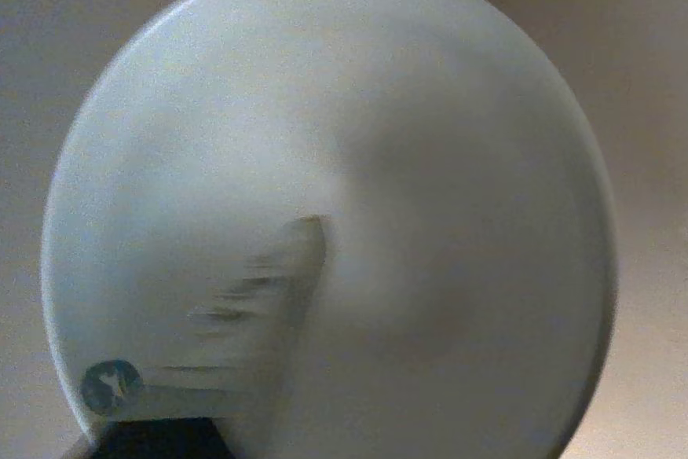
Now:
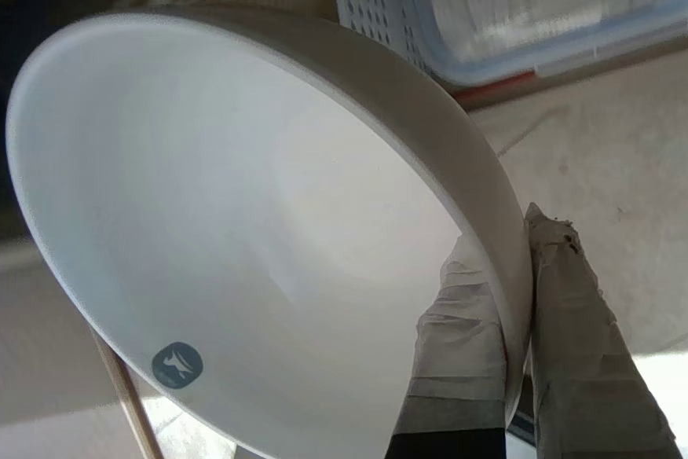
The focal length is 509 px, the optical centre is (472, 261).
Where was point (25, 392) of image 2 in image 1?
out of view
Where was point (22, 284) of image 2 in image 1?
out of view
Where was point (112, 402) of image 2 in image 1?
out of view
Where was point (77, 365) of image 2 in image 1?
out of view
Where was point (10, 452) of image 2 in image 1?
out of view
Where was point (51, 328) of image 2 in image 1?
out of view
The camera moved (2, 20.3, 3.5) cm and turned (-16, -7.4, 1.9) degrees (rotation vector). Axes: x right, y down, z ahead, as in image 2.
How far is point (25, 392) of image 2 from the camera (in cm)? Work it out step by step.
In image 1: out of view, so can't triangulate
Depth by eye ≈ 90.1 cm
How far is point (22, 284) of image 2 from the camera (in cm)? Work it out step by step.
In image 1: out of view, so can't triangulate
Depth by eye ≈ 91.3 cm
